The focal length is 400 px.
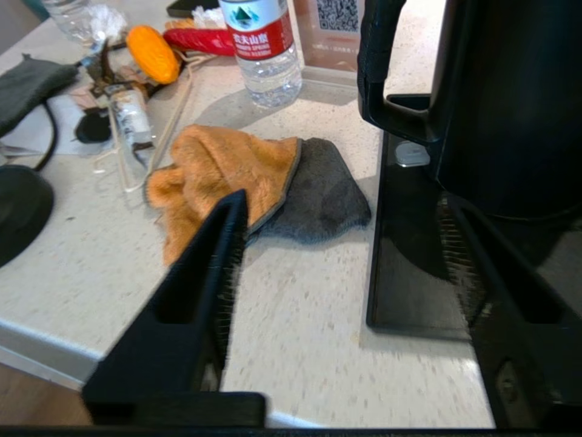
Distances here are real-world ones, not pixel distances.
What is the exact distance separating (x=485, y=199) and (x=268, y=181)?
17.1 centimetres

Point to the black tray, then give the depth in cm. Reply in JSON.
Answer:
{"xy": [408, 292], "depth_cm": 27.9}

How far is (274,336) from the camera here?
0.284 metres

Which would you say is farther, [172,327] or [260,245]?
[260,245]

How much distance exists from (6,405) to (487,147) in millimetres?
1414

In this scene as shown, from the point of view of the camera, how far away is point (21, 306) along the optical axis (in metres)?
0.338

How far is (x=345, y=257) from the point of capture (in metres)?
0.312

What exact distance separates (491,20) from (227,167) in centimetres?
20.7

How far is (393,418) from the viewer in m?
0.239

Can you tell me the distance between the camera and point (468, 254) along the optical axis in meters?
0.100

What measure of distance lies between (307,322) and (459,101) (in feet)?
0.610

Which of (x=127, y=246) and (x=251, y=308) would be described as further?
(x=127, y=246)

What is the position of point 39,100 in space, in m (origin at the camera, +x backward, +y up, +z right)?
(-0.531, 0.154, -0.327)

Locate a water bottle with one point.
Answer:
(262, 49)

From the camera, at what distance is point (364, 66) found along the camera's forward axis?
0.261 metres

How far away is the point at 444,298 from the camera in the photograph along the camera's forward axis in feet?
0.897

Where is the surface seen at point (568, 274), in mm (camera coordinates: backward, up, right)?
(-267, -40, 196)

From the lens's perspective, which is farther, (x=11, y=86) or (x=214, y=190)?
(x=11, y=86)

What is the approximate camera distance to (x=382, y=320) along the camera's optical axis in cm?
26.8
